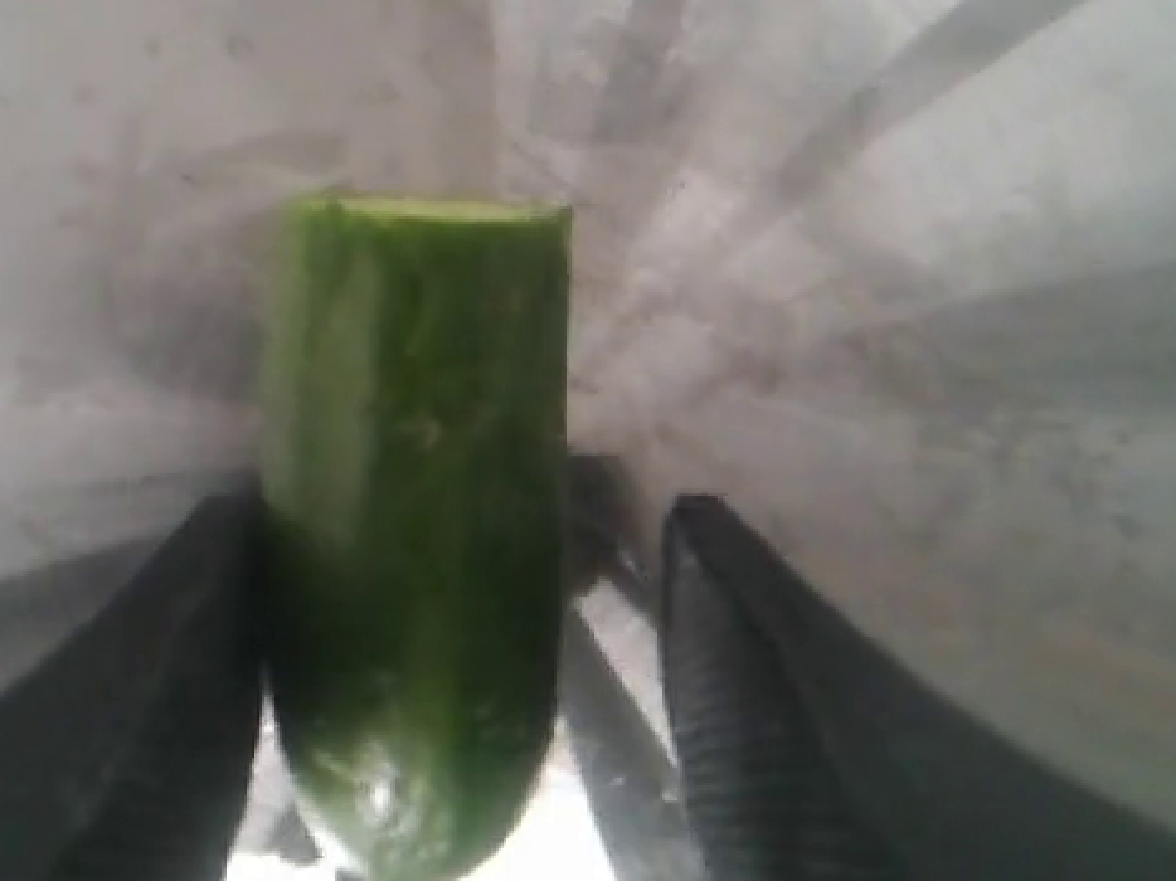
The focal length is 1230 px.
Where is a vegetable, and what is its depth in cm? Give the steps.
Location: (421, 313)
Opposite edges: (268, 554), (563, 562)
Span in the image = √((563 - 268)² + (562 - 554)²) = 295 px
Actual span ≈ 2.6 cm
Distance from the camera = focal length · actual span / span in the image = 1230 · 2.6 / 295 = 10.8 cm
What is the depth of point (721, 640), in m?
0.12
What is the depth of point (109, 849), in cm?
9.5
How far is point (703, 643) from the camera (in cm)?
12.0
